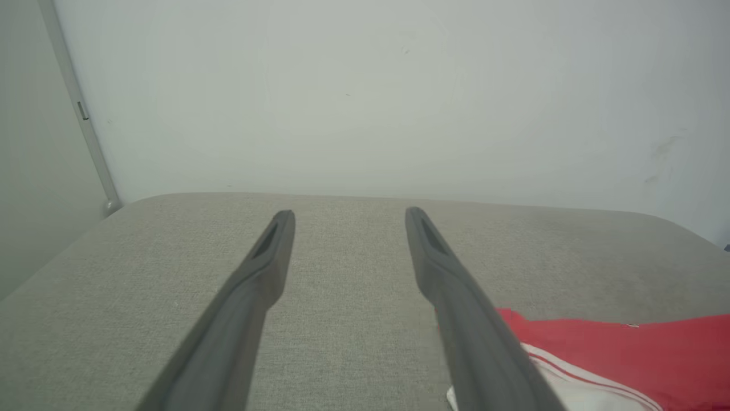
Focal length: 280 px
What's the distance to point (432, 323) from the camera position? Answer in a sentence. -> The depth of point (432, 323) is 10.9 inches.
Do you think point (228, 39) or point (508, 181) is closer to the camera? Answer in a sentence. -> When point (228, 39) and point (508, 181) are compared by distance to the camera, the closer is point (228, 39).
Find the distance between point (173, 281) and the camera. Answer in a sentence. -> The range from the camera to point (173, 281) is 11.9 inches.
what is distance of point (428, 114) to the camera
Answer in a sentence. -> In camera coordinates, point (428, 114) has a depth of 24.4 inches.
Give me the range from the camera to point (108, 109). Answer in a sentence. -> The range from the camera to point (108, 109) is 23.2 inches.
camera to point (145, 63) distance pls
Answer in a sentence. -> Measured from the camera, point (145, 63) is 21.6 inches away.
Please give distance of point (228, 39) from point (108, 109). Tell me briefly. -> Straight-line distance, point (228, 39) to point (108, 109): 12.6 inches.
